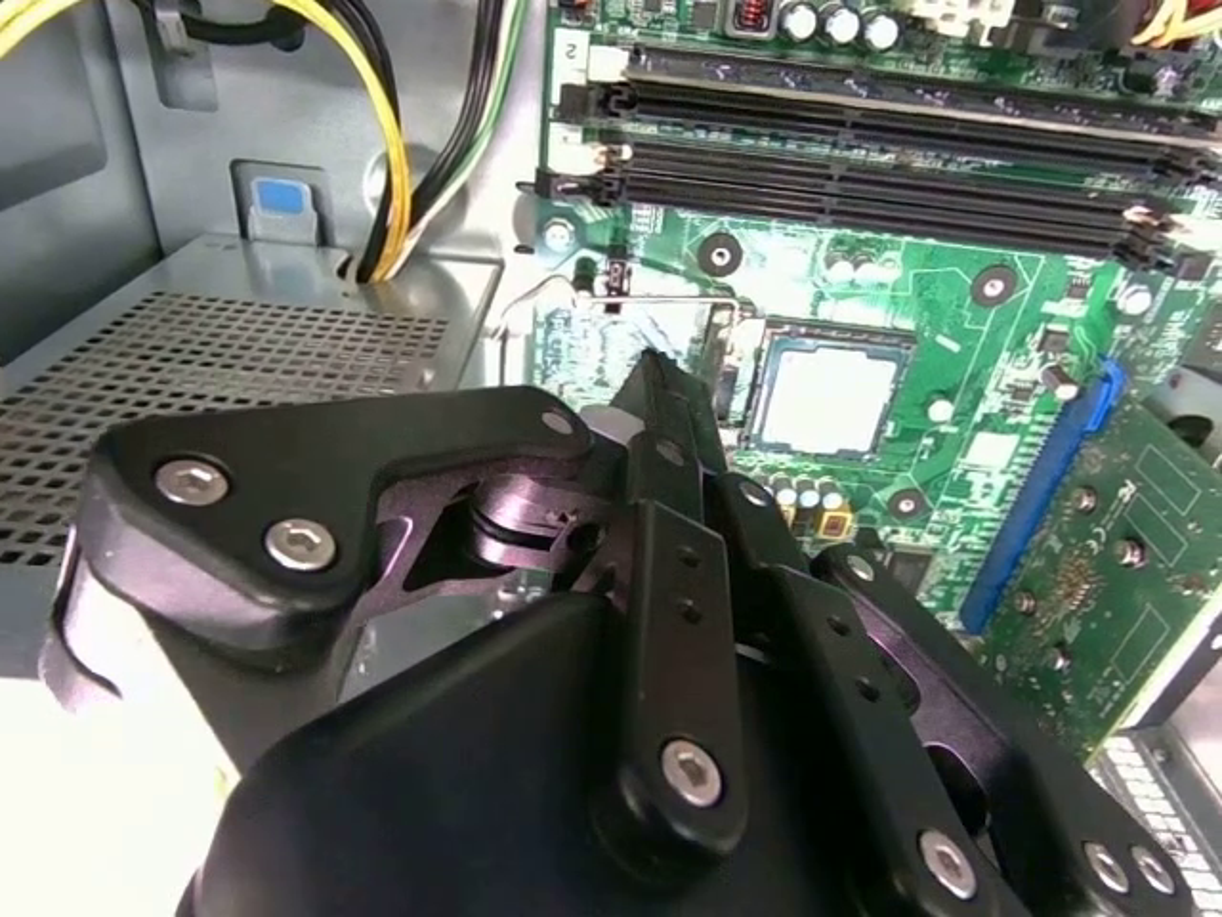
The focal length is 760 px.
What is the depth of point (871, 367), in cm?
21.4
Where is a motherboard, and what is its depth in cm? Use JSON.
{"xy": [913, 224], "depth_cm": 19.2}
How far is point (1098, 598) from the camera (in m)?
0.204
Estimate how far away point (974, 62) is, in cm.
17.3
